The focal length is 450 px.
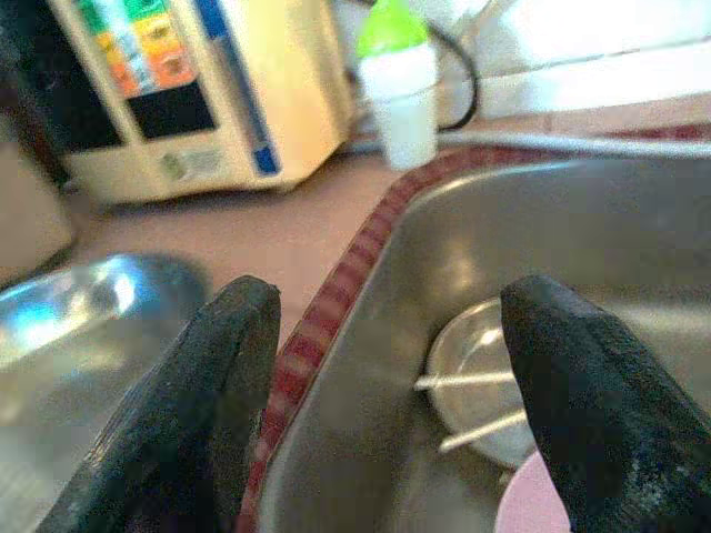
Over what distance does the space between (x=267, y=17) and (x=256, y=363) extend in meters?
0.251

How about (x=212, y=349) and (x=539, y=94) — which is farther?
(x=539, y=94)

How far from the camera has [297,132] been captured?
298 millimetres

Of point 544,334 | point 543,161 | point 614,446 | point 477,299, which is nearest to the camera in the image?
point 614,446

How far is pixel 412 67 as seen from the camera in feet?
0.969

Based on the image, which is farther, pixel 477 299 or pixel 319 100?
pixel 477 299

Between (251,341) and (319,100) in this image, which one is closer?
(251,341)

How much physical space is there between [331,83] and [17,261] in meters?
0.259

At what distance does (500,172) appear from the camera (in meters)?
0.325

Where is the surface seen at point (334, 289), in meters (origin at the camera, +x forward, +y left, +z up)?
(0.233, 0.012, -0.015)

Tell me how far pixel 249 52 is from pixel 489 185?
188mm

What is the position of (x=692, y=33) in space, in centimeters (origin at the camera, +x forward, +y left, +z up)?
(32.2, -24.4, 16.5)

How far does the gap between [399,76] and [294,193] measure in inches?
4.50

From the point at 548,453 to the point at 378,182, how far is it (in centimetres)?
26.5

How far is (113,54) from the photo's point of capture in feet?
0.946

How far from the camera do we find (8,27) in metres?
0.306

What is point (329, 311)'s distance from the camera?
0.220m

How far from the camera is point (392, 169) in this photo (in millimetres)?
343

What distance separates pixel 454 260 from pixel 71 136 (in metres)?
0.313

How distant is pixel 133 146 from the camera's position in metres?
0.325

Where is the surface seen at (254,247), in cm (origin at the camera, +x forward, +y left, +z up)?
(28.4, 6.6, 0.9)

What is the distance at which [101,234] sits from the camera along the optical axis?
1.171 feet

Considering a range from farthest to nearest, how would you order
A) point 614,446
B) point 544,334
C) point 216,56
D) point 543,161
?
1. point 543,161
2. point 216,56
3. point 544,334
4. point 614,446
